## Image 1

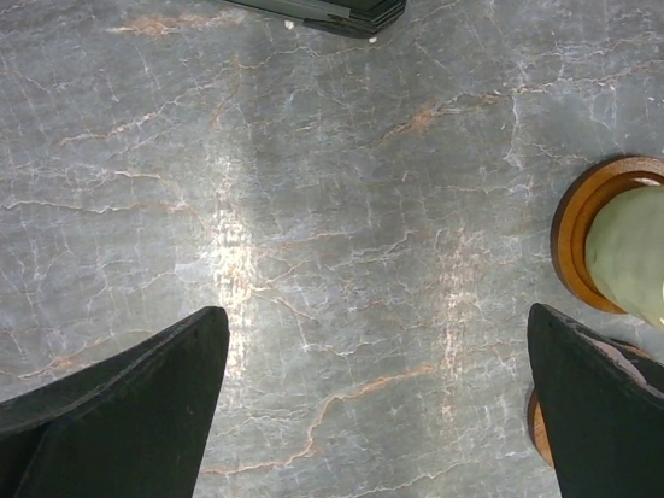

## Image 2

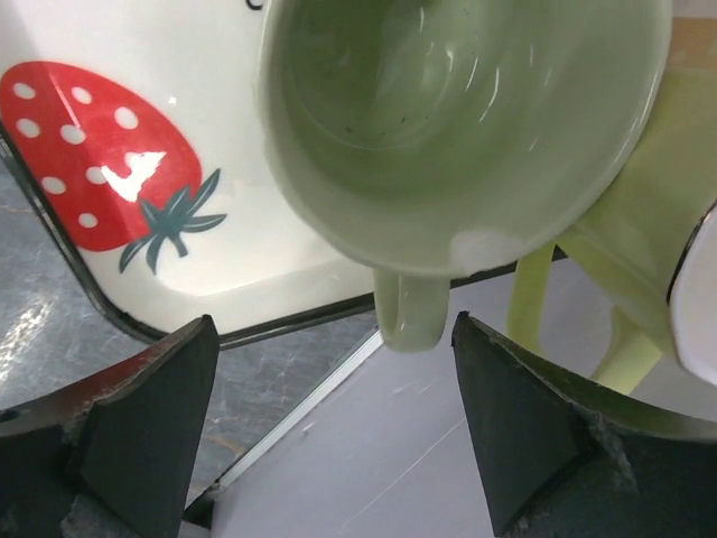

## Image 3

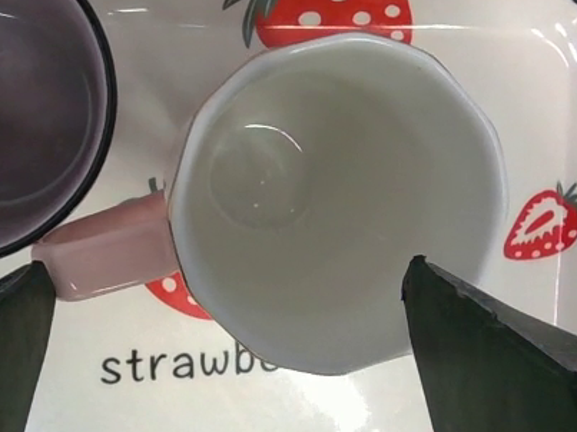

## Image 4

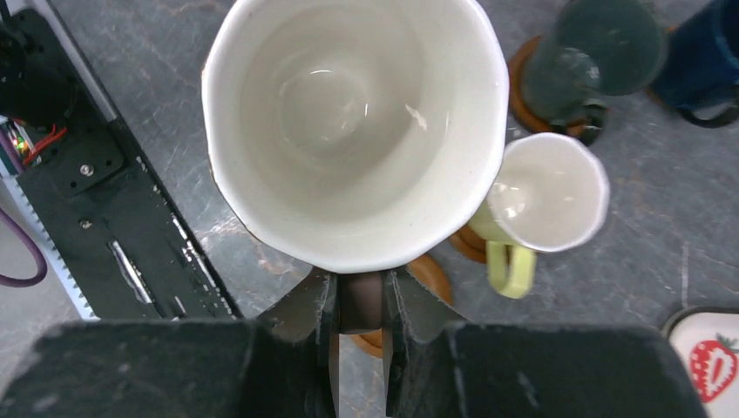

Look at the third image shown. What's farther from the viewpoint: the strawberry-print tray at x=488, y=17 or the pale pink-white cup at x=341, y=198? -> The strawberry-print tray.
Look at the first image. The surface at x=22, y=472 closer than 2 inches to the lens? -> No.
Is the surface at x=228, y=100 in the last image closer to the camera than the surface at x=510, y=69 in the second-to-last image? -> Yes.
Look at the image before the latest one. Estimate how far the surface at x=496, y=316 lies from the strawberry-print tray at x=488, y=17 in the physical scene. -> 7.8 inches.
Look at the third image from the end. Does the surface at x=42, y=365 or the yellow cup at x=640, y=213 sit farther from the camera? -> The surface at x=42, y=365.
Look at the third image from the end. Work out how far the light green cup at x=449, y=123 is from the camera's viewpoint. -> 7.1 inches.
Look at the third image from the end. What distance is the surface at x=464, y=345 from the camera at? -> 5.3 inches.
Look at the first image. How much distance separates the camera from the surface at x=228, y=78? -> 12.2 inches.
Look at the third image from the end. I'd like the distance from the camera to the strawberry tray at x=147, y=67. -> 6.5 inches.
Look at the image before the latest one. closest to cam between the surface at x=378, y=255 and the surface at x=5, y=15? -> The surface at x=378, y=255.
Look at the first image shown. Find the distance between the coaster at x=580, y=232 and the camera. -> 13.1 inches.
